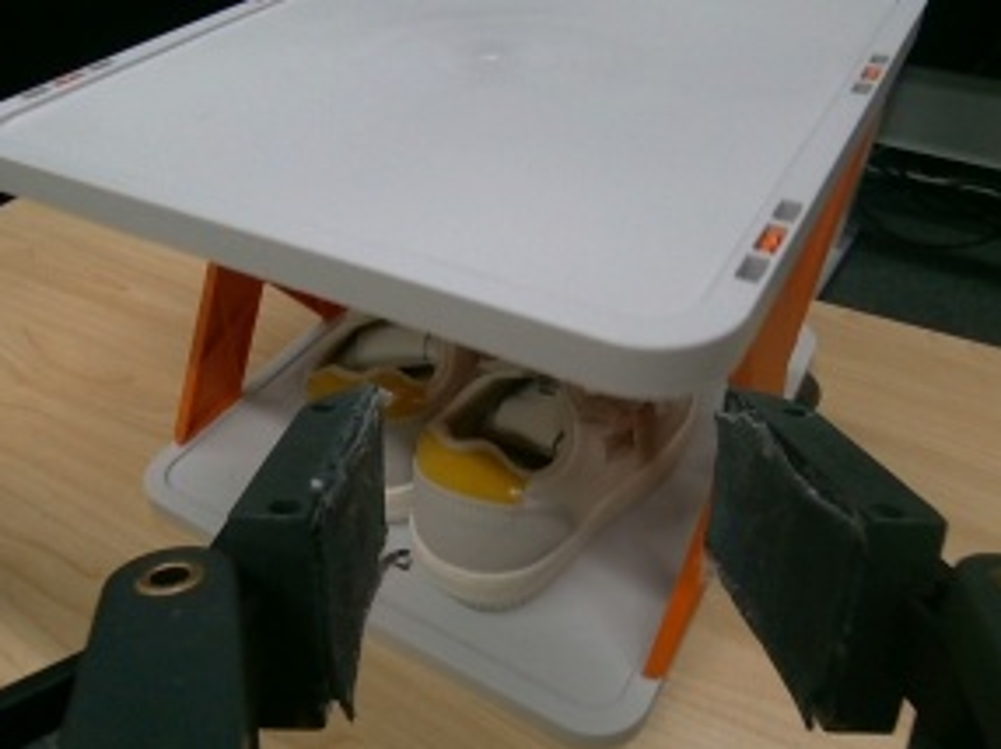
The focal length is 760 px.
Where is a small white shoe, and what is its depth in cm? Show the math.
Position in the image: (544, 453)
Opposite edges: (467, 386), (596, 529)
Span in the image = sqrt((596 - 467)**2 + (529 - 386)**2) = 193 px
True span ~ 7.3 cm
Depth = focal length * true span / span in the image = 760 * 7.3 / 193 = 28.7 cm
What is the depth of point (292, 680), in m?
0.075
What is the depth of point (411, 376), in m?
0.307
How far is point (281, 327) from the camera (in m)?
0.435
